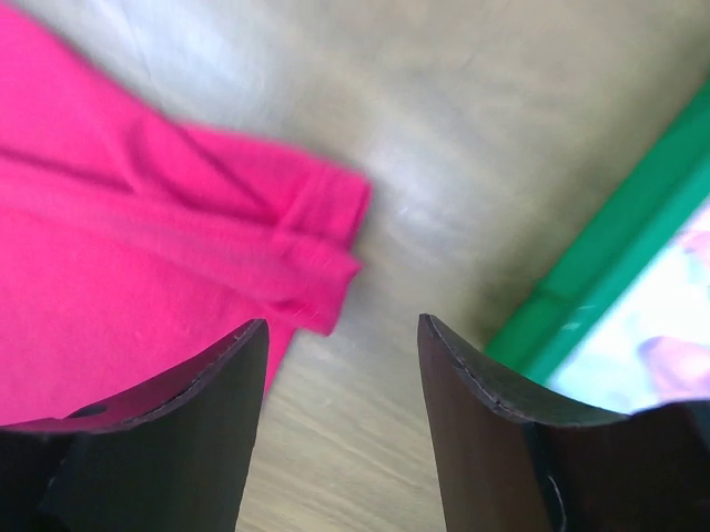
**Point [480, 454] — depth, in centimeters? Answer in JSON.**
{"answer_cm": 7.5}

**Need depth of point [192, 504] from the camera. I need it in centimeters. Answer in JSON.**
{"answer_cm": 8.2}

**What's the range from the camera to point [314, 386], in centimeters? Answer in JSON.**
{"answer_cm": 23.6}

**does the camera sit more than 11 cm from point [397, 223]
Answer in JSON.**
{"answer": true}

